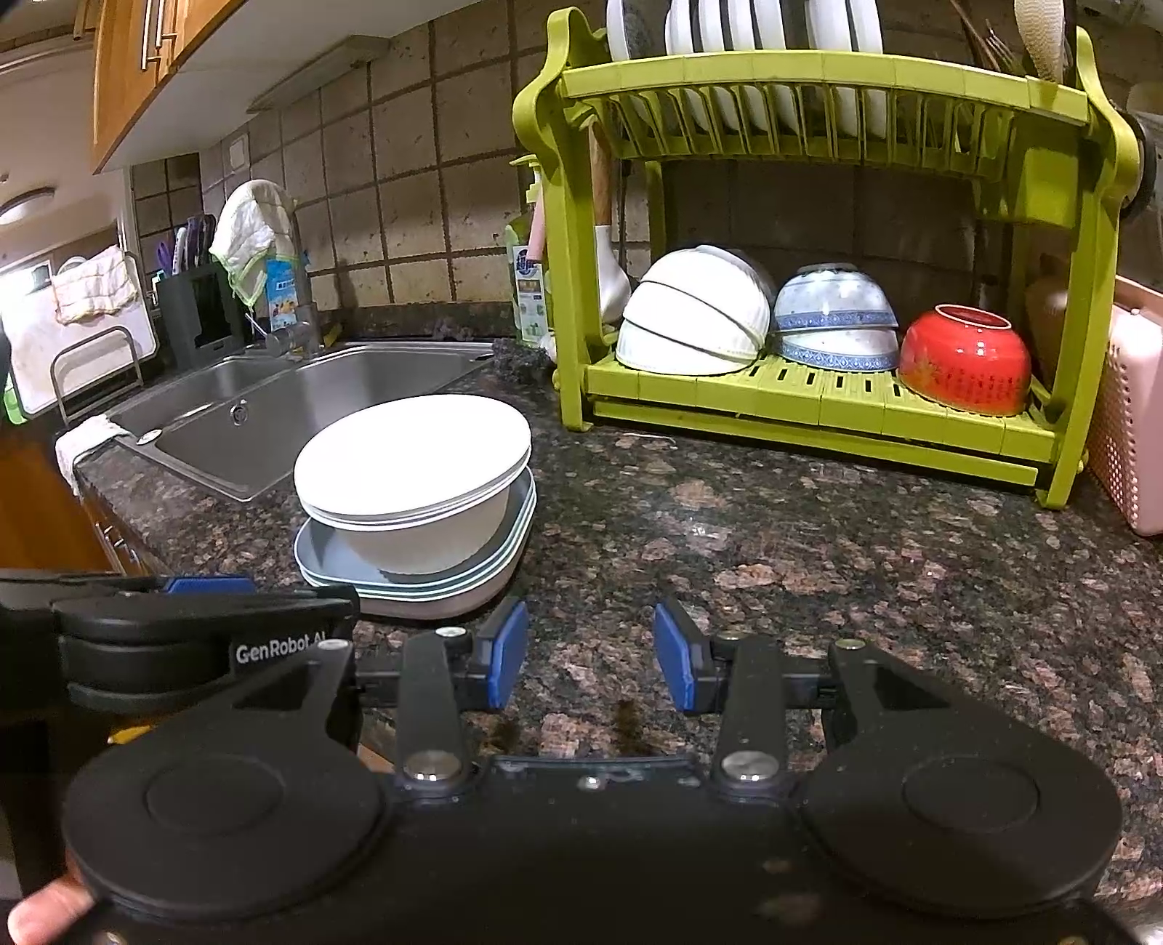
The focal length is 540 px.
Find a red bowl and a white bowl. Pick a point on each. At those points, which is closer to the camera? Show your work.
Red bowl: pixel (963, 355), depth: about 31.9 cm
White bowl: pixel (648, 352), depth: about 41.2 cm
Compare the depths: 31.9 < 41.2
Answer: red bowl
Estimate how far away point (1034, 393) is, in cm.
33.9
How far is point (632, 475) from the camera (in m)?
0.39
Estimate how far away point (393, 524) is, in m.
0.22
